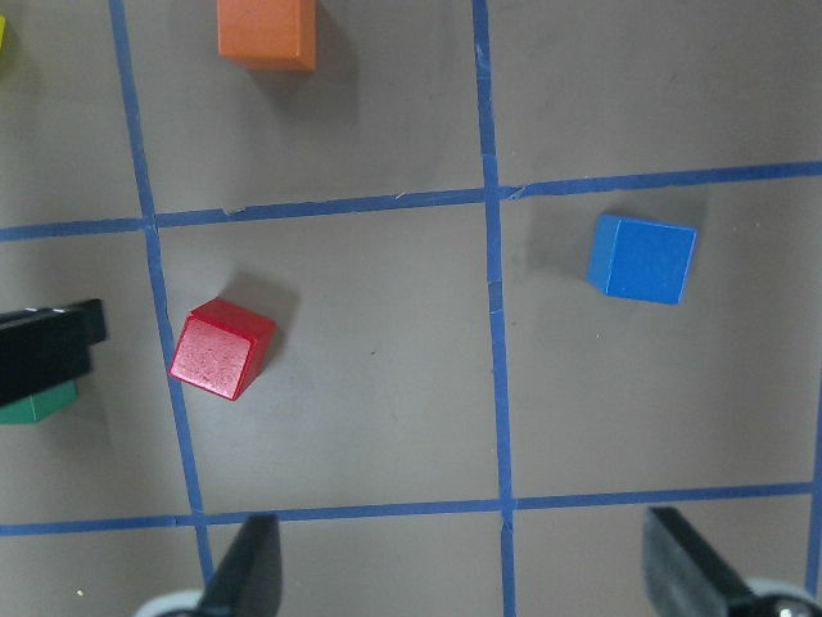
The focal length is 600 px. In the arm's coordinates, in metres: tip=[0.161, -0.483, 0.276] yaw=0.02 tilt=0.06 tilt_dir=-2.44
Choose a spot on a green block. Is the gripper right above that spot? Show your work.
Green block: pixel (30, 410)
Going straight down, the gripper lands at: (447, 331)
Error right in the image ≈ -0.290 m
Error up in the image ≈ -0.043 m
Image right, in the arm's axes = (cos(yaw), sin(yaw)) = (cos(0.02), sin(0.02)) = (1.000, 0.020)
Image up, in the arm's axes = (-sin(yaw), cos(yaw)) = (-0.020, 1.000)
Move = error right × image right + error up × image up = -0.290 × (1.000, 0.020) + (-0.043) × (-0.020, 1.000) = (-0.289, -0.049) m
Goal = tip + move = (0.161, -0.483) + (-0.289, -0.049) = (-0.128, -0.532) m
Length of the move = √((-0.289)² + (-0.049)²) = 0.293 m
Lined up (within 0.02 m)? 0.293 ≥ 0.02, so no
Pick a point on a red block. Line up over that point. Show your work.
Red block: pixel (224, 339)
Going straight down, the gripper lands at: (447, 331)
Error right in the image ≈ -0.148 m
Error up in the image ≈ 0.006 m
Image right, in the arm's axes = (cos(yaw), sin(yaw)) = (cos(0.02), sin(0.02)) = (1.000, 0.020)
Image up, in the arm's axes = (-sin(yaw), cos(yaw)) = (-0.020, 1.000)
Move = error right × image right + error up × image up = -0.148 × (1.000, 0.020) + 0.006 × (-0.020, 1.000) = (-0.148, 0.003) m
Goal = tip + move = (0.161, -0.483) + (-0.148, 0.003) = (0.013, -0.480) m
Length of the move = √((-0.148)² + 0.003²) = 0.148 m
Lined up before the move (within 0.02 m)? 0.148 ≥ 0.02, so no
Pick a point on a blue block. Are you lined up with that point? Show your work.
Blue block: pixel (640, 257)
Going straight down, the gripper lands at: (447, 331)
Error right in the image ≈ 0.120 m
Error up in the image ≈ 0.055 m
Image right, in the arm's axes = (cos(yaw), sin(yaw)) = (cos(0.02), sin(0.02)) = (1.000, 0.020)
Image up, in the arm's axes = (-sin(yaw), cos(yaw)) = (-0.020, 1.000)
Move = error right × image right + error up × image up = 0.120 × (1.000, 0.020) + 0.055 × (-0.020, 1.000) = (0.119, 0.057) m
Goal = tip + move = (0.161, -0.483) + (0.119, 0.057) = (0.280, -0.426) m
Length of the move = √(0.119² + 0.057²) = 0.132 m
Lined up (within 0.02 m)? 0.132 ≥ 0.02, so no
